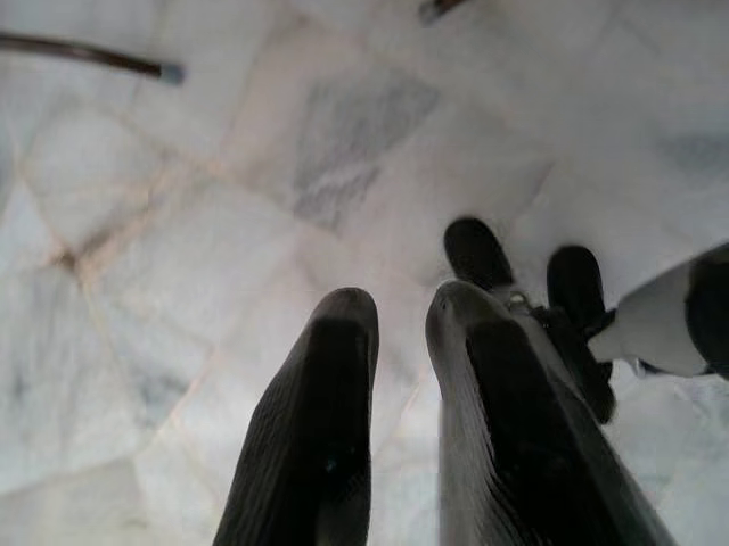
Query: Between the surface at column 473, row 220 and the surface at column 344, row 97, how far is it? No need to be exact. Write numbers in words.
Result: Twenty-five centimetres
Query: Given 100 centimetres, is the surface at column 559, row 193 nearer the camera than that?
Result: Yes
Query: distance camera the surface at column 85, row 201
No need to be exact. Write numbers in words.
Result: Sixty-eight centimetres
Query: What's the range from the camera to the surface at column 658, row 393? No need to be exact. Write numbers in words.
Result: Sixty-four centimetres
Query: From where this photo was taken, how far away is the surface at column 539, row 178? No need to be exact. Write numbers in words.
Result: Sixty-three centimetres
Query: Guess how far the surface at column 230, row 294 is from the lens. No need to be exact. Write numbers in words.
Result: Sixty-eight centimetres
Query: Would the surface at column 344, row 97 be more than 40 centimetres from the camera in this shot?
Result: Yes
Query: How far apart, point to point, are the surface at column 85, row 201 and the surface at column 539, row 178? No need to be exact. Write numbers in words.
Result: Sixty-six centimetres
